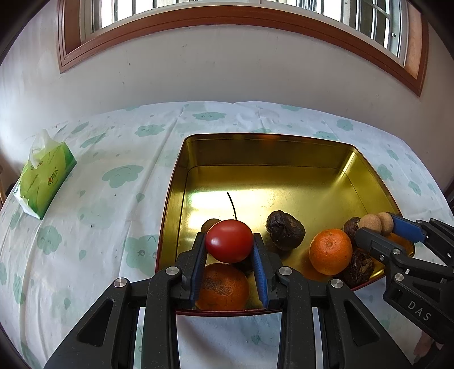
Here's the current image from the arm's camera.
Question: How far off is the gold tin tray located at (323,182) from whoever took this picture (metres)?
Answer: 0.216 m.

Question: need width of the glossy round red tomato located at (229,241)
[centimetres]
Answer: 3.0 cm.

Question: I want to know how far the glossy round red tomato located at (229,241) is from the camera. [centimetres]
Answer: 10.2 cm.

